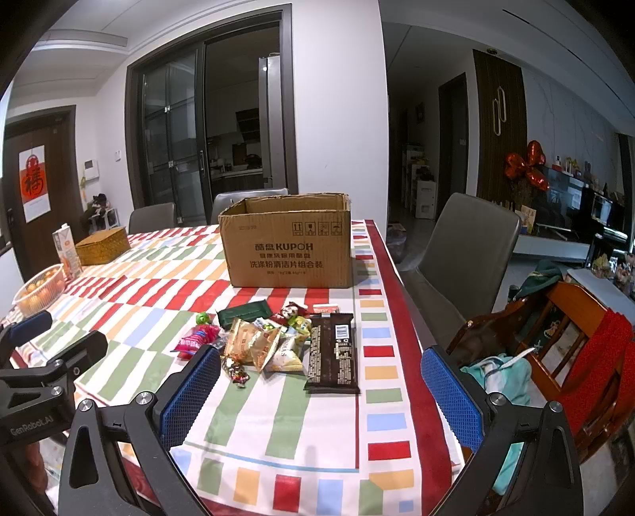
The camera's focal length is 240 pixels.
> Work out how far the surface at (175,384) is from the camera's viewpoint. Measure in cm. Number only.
7.0
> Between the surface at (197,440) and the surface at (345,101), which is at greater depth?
surface at (345,101)
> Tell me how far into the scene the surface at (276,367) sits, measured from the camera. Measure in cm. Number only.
27.3
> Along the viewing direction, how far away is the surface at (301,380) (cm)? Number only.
26.8
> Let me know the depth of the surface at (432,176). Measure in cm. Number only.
317.1
